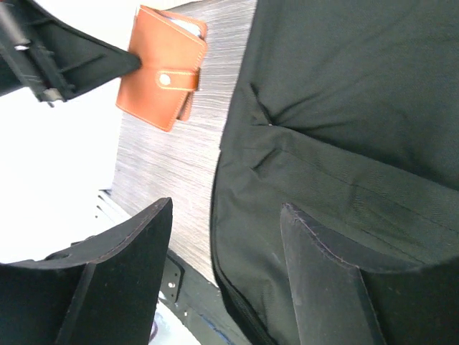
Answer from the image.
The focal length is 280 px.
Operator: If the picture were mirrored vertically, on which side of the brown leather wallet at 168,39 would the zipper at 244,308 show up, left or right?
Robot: Right
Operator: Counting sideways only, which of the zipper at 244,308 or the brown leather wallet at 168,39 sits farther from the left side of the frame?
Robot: The zipper
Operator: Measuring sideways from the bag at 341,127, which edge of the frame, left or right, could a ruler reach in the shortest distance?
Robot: Right
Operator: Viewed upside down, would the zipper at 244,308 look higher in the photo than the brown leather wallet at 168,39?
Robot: Yes
